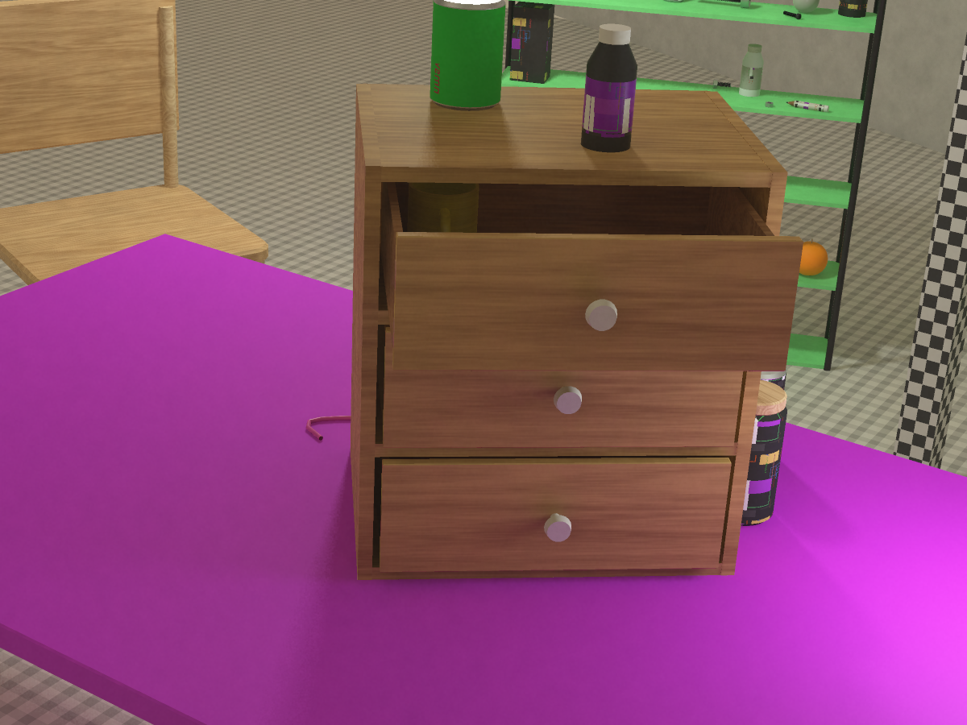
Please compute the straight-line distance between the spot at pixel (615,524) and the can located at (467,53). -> Approximately 1.6 ft.
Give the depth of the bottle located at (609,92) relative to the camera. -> Approximately 5.0 ft.
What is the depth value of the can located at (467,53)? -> Approximately 5.4 ft.
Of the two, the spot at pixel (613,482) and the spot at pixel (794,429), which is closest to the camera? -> The spot at pixel (613,482).
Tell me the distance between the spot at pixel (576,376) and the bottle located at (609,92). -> Approximately 0.9 ft.
